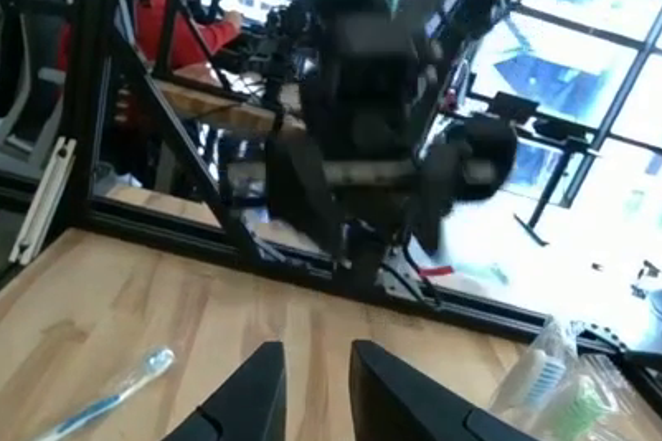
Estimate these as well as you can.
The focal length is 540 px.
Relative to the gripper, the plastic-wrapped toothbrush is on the left.
